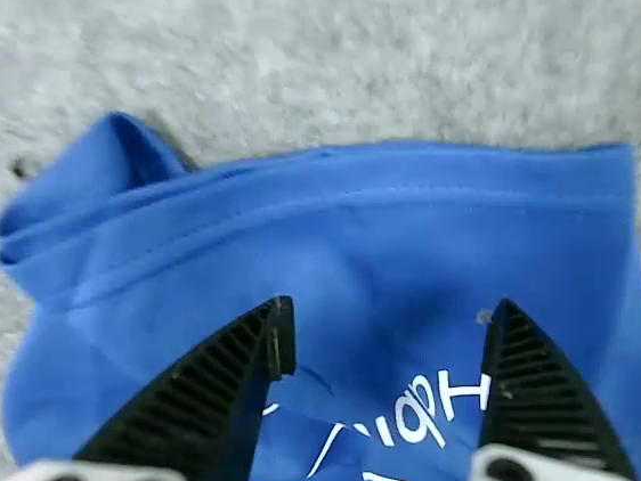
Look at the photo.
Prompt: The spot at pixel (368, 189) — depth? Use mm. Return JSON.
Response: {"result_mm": 138}

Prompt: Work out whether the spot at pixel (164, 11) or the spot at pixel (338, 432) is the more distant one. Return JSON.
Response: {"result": "spot at pixel (338, 432)"}

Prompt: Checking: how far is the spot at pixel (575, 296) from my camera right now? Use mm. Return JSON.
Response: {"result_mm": 143}

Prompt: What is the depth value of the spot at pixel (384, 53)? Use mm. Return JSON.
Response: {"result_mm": 133}

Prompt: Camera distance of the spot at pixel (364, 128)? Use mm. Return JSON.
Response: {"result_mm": 141}

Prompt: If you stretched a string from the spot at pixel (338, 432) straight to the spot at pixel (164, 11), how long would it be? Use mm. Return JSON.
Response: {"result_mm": 132}

